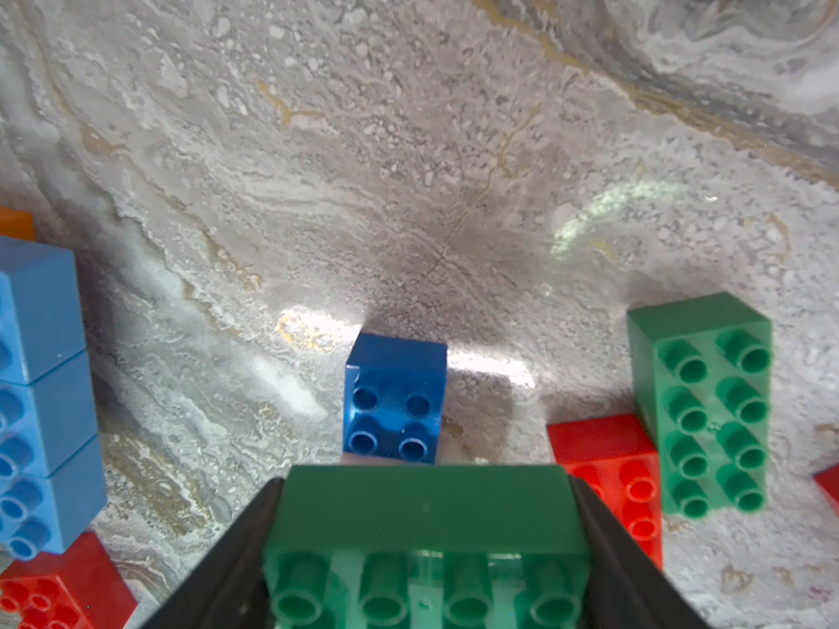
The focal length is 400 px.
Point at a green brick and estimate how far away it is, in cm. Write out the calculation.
Location: (403, 552)
Endpoints: (264, 551), (589, 551)
Size in the image = 589 − 264 = 325 px
Actual size ≈ 6.1 cm
Distance = focal length × actual size ÷ size in the image = 400 × 6.1 ÷ 325 = 7.5 cm
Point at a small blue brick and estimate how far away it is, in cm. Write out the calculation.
Location: (395, 369)
Endpoints: (344, 391), (442, 404)
Size in the image = √((442 − 344)² + (404 − 391)²) = 99 px
Actual size ≈ 3.1 cm
Distance = focal length × actual size ÷ size in the image = 400 × 3.1 ÷ 99 = 12.5 cm
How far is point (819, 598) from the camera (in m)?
0.168
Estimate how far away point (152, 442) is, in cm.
16.5
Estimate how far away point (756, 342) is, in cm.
10.8
